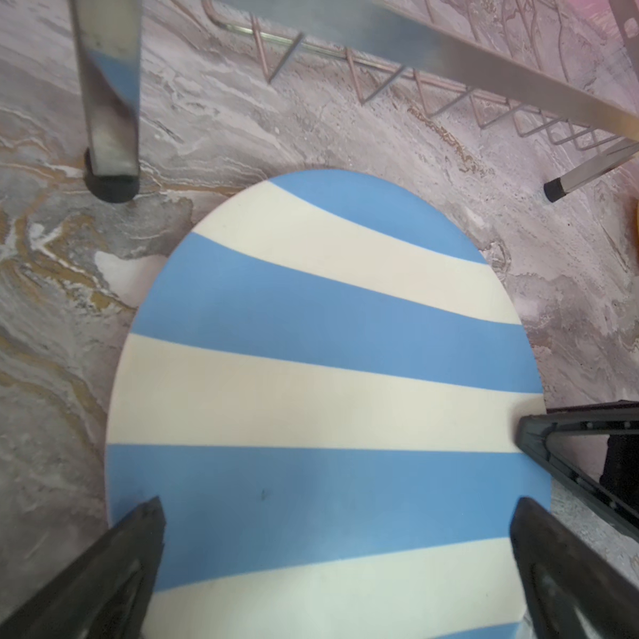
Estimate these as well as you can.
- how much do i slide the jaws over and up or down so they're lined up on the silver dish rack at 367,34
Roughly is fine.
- right: 0.01 m, then up: 0.11 m
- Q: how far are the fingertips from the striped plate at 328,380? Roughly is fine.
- 0.05 m
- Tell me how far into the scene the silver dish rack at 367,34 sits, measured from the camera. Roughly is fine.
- 0.09 m
